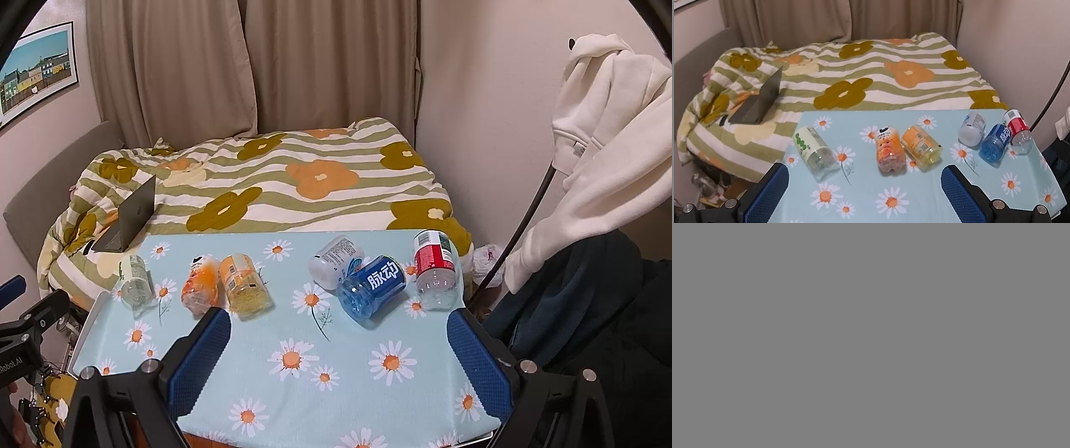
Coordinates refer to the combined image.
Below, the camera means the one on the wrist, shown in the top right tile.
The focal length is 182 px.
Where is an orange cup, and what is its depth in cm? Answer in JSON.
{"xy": [889, 151], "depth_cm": 34.3}
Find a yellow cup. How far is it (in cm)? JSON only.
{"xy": [921, 143], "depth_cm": 35.2}
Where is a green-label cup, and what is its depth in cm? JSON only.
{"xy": [816, 152], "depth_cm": 34.9}
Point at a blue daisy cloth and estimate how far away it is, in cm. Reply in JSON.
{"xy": [890, 216], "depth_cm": 29.6}
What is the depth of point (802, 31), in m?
1.438
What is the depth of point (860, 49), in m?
1.270
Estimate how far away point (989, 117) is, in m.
0.466
